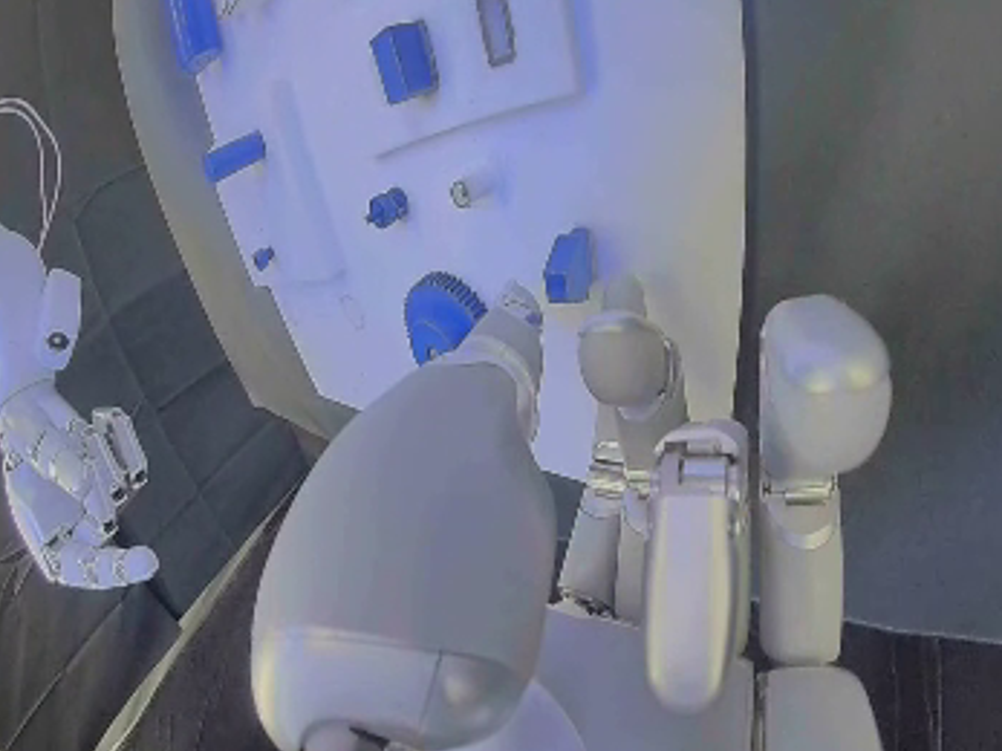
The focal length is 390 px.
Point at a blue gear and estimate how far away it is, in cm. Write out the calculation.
Location: (440, 310)
Edge pixels: (411, 340), (466, 285)
Size in the image = sqrt((466 - 411)**2 + (340 - 285)**2) = 78 px
Real size ~ 4.0 cm
Depth = focal length * real size / size in the image = 390 * 4.0 / 78 = 20.0 cm
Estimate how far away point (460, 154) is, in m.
0.150
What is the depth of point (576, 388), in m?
0.186
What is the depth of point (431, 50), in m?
0.122
